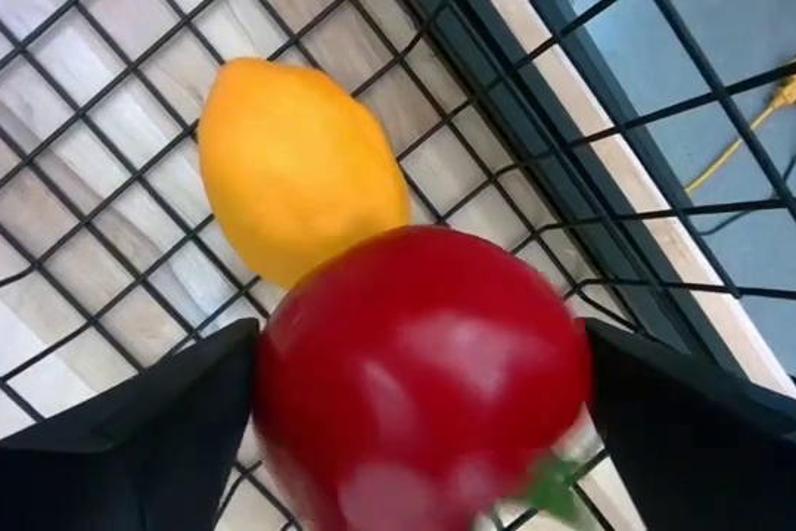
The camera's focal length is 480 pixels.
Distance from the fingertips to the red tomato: 3.4 centimetres.
